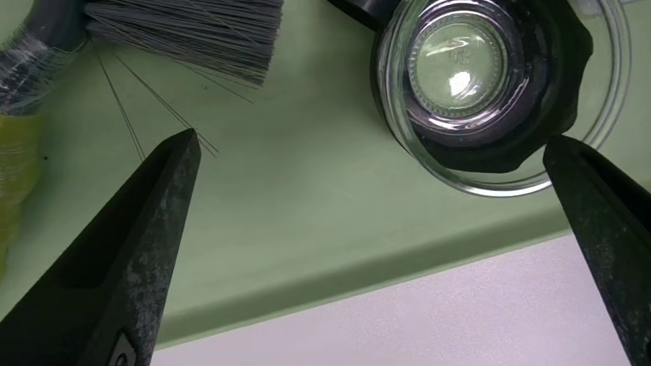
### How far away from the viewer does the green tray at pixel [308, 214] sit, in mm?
Its depth is about 196 mm.

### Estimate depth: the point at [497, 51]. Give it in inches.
The point at [497, 51] sits about 7.1 in away.

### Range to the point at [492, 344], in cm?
Roughly 22.2 cm from the viewpoint.

